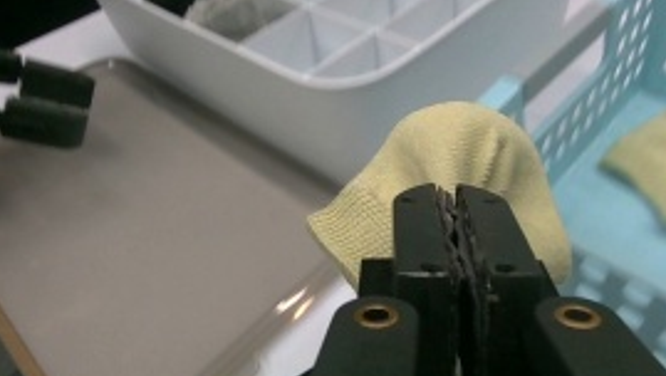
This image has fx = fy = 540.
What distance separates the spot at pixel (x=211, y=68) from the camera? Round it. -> The camera is 0.33 m from the spot at pixel (x=211, y=68).
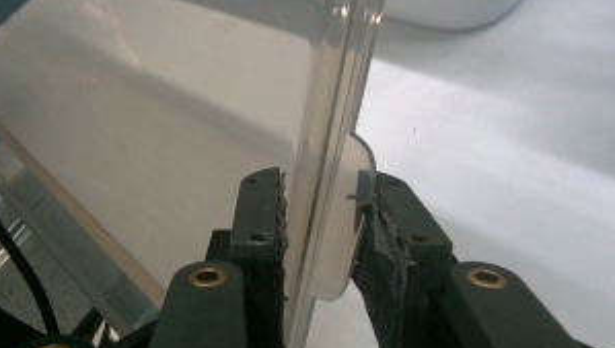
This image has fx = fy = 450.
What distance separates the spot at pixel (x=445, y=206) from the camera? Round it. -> The camera is 0.17 m from the spot at pixel (x=445, y=206).
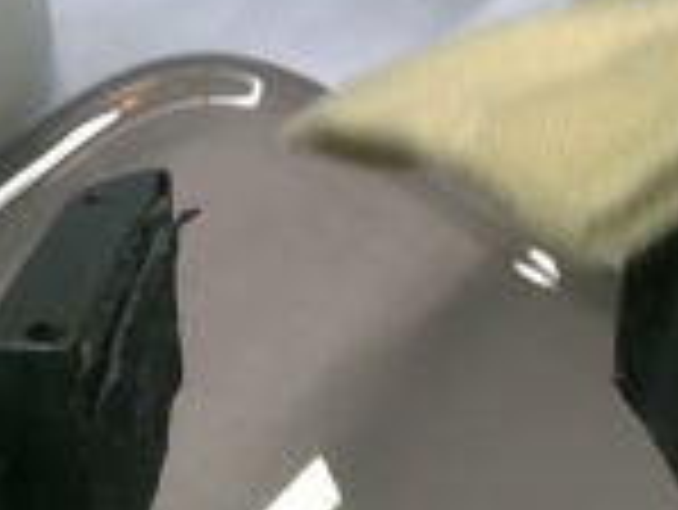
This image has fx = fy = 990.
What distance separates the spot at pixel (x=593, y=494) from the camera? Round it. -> The camera is 0.15 m from the spot at pixel (x=593, y=494).
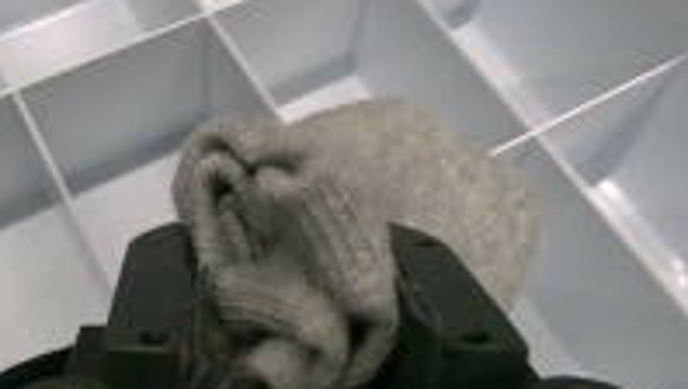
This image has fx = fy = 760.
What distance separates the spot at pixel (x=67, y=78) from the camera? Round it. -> The camera is 0.21 m from the spot at pixel (x=67, y=78).
